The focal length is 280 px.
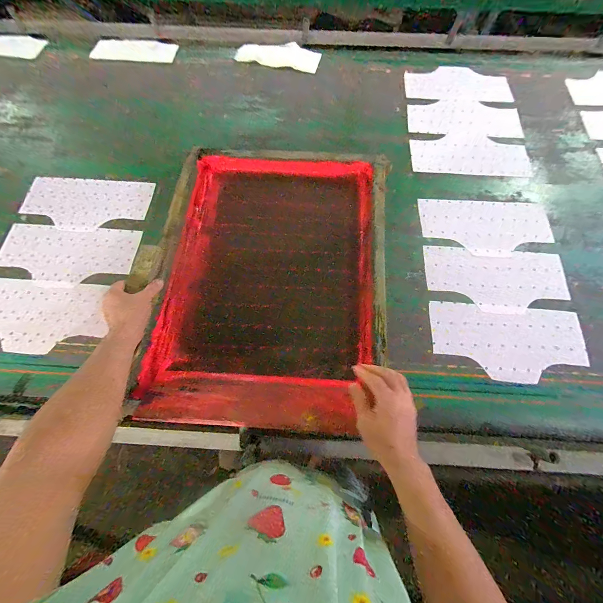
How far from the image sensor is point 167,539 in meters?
0.29

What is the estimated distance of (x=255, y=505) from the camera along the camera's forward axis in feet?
1.13

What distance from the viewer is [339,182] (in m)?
0.74

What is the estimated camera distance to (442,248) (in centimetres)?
68.5

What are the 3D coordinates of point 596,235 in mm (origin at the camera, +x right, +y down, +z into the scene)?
(743, -167, 693)

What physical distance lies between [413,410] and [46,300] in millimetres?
805

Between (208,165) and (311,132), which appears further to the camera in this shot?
(311,132)

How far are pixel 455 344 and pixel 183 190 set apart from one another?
747 mm

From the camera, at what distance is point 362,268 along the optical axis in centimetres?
64.5

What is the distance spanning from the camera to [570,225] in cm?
71.4

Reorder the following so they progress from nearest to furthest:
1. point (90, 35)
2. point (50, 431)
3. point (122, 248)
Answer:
point (50, 431) < point (122, 248) < point (90, 35)

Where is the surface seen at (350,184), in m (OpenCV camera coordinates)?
(0.131, -0.309, 0.730)

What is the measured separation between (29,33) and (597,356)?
215.8 centimetres

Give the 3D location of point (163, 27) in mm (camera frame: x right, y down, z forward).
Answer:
(-524, -1044, 1050)

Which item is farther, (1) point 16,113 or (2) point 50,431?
(1) point 16,113

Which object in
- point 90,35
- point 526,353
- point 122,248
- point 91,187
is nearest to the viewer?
point 526,353

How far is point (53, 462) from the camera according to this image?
33.5 centimetres

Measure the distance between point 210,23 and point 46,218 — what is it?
1.01 meters

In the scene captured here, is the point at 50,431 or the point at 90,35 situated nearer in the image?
the point at 50,431

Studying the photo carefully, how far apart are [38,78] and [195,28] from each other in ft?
1.96

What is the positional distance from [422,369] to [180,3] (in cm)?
153.6

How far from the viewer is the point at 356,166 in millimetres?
748

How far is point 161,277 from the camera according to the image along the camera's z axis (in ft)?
1.97
